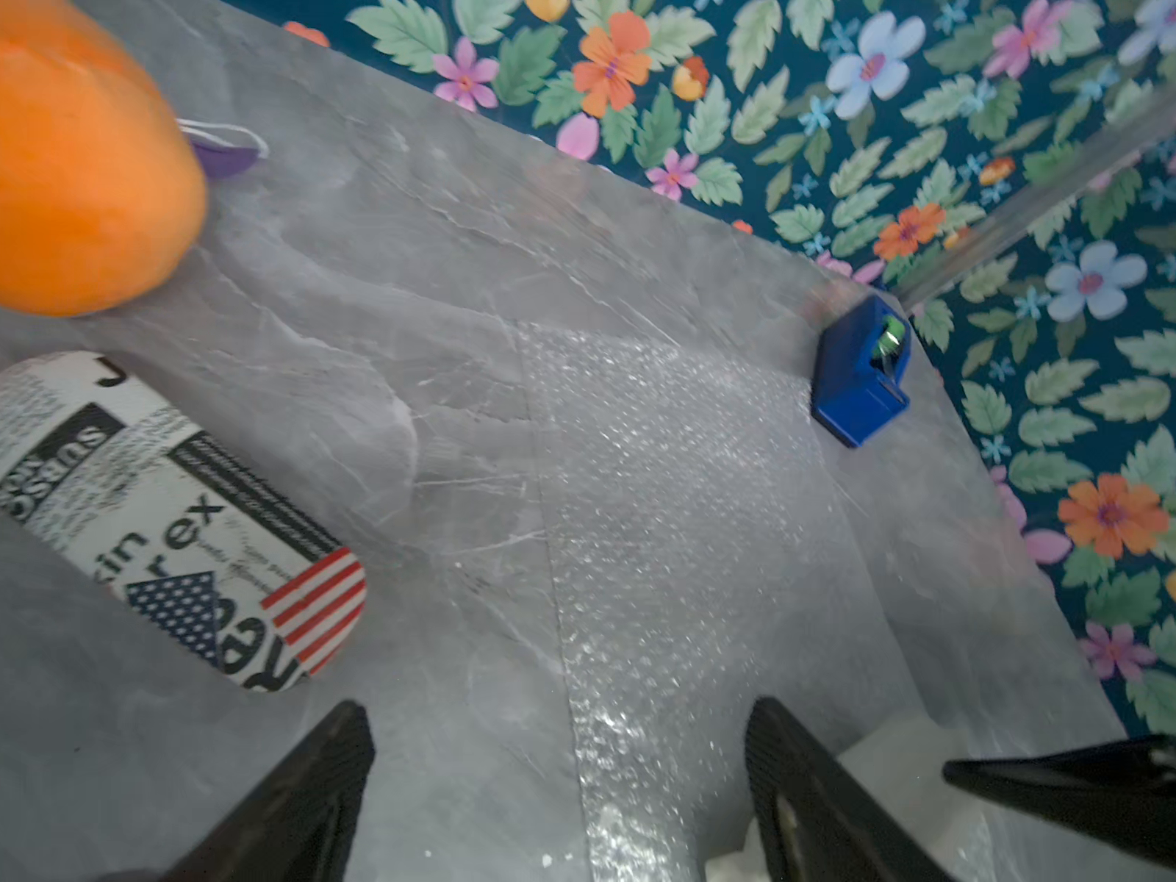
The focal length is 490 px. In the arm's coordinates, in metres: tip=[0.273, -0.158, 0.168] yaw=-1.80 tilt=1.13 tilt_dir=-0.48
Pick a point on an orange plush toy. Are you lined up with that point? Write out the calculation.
Orange plush toy: pixel (45, 181)
Spot straight below the gripper: (404, 766)
Error right in the image ~ -0.172 m
Error up in the image ~ 0.162 m
Image right, in the arm's axes = (cos(yaw), sin(yaw)) = (cos(-1.80), sin(-1.80)) = (-0.227, -0.974)
Image up, in the arm's axes = (-sin(yaw), cos(yaw)) = (0.974, -0.227)
Move = error right * image right + error up * image up = -0.172 * (-0.227, -0.974) + 0.162 * (0.974, -0.227) = (0.197, 0.131) m
Target = tip + move = (0.273, -0.158) + (0.197, 0.131) = (0.470, -0.027) m
Length of the move = sqrt(0.197**2 + 0.131**2) = 0.237 m
Lined up (within 0.02 m)? 0.237 >= 0.02, so no
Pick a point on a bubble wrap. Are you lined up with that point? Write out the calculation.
Bubble wrap: pixel (711, 583)
Spot straight below the gripper: (404, 766)
Error right in the image ~ 0.184 m
Error up in the image ~ 0.101 m
Image right, in the arm's axes = (cos(yaw), sin(yaw)) = (cos(-1.80), sin(-1.80)) = (-0.227, -0.974)
Image up, in the arm's axes = (-sin(yaw), cos(yaw)) = (0.974, -0.227)
Move = error right * image right + error up * image up = 0.184 * (-0.227, -0.974) + 0.101 * (0.974, -0.227) = (0.057, -0.202) m
Target = tip + move = (0.273, -0.158) + (0.057, -0.202) = (0.330, -0.360) m
Length of the move = sqrt(0.057**2 + (-0.202)**2) = 0.210 m
Lined up (within 0.02 m)? 0.210 >= 0.02, so no
